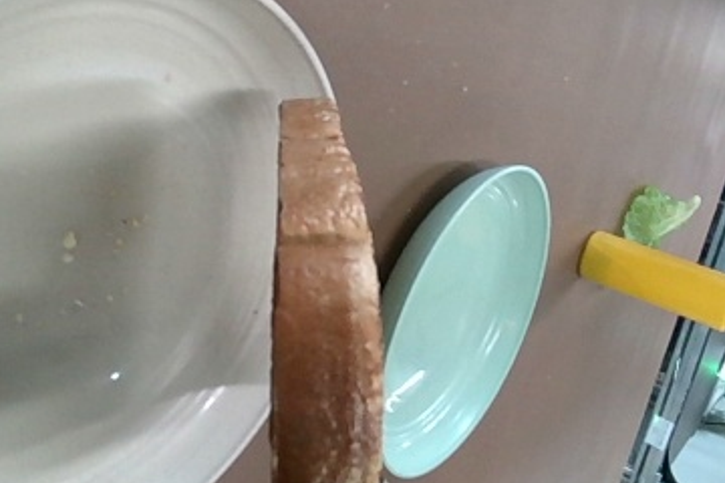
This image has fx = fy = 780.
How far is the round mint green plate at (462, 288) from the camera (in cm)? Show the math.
Actual size ≈ 19.1 cm
Edges: (397, 473), (506, 167)
Size in pixels = sqrt((506 - 397)^2 + (473 - 167)^2) = 325 px
Depth = focal length * actual size / size in pixels = 780 * 19.1 / 325 = 45.8 cm
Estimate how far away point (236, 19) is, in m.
0.246
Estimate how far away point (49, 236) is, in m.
0.227
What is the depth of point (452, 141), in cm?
43.9
